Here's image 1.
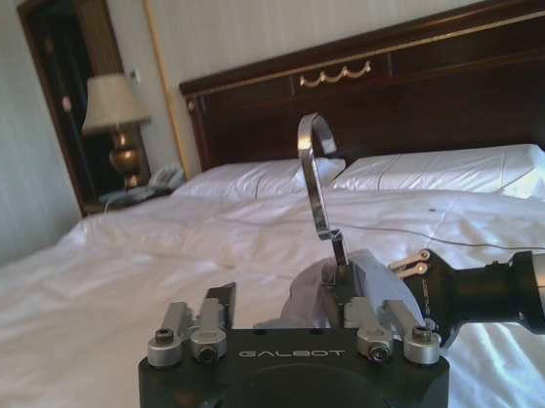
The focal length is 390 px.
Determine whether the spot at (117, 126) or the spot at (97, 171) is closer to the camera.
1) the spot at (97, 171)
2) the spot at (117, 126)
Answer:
2
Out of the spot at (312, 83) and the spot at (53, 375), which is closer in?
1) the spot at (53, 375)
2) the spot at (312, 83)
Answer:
1
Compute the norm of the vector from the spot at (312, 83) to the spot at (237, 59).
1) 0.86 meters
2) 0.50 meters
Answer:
2
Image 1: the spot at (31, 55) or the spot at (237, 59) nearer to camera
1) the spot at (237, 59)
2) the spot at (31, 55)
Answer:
1
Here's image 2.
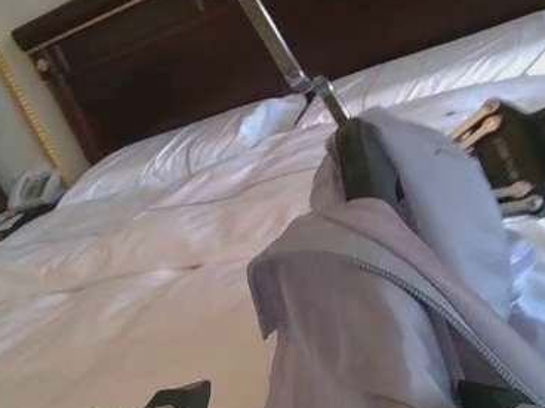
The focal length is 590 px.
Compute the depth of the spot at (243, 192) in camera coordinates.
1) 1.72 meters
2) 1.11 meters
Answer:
2
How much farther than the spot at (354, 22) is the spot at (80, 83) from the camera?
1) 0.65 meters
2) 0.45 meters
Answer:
2
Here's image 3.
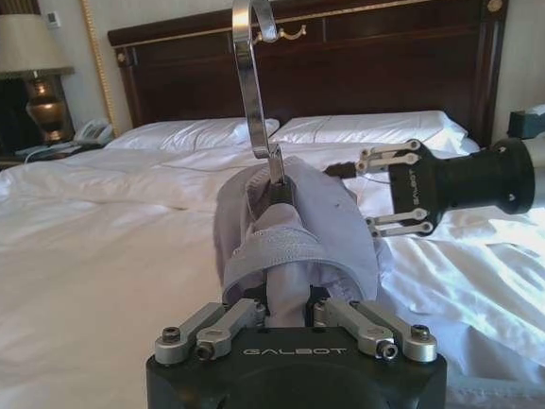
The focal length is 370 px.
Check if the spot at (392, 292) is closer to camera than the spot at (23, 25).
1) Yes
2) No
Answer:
1
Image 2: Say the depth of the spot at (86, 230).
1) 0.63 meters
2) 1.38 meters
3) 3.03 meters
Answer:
2
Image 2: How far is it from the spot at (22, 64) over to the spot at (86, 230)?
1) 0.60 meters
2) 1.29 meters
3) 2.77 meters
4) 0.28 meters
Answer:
2
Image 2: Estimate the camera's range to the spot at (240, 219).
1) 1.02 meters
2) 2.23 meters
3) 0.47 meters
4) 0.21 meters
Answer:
1
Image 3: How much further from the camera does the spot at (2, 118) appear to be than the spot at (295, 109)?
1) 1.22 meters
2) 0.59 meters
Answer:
1
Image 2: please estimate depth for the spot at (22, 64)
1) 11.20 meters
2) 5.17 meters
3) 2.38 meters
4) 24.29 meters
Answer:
3
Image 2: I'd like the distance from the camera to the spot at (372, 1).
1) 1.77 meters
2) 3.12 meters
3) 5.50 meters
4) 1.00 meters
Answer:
1
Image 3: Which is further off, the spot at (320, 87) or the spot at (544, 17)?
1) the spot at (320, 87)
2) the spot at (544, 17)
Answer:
1
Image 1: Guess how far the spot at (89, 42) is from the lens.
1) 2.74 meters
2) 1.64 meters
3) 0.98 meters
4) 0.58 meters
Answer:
1
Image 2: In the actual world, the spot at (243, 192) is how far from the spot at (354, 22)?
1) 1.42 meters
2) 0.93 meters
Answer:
2
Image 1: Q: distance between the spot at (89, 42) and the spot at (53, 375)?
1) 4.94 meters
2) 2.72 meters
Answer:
2
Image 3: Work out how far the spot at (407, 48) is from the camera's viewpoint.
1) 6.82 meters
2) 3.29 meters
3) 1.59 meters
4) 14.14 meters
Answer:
3
